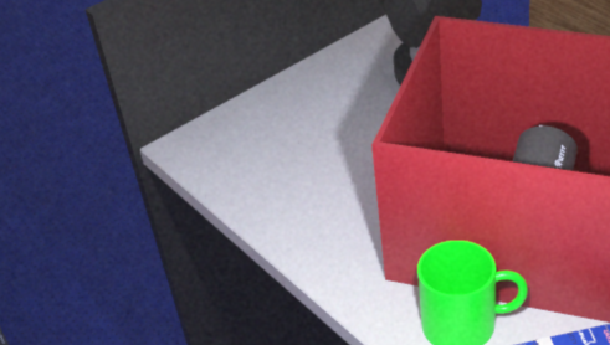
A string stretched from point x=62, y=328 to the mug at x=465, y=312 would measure 1.57 metres.
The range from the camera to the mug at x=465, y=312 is 1.15 metres.
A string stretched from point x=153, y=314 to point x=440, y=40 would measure 1.39 metres.
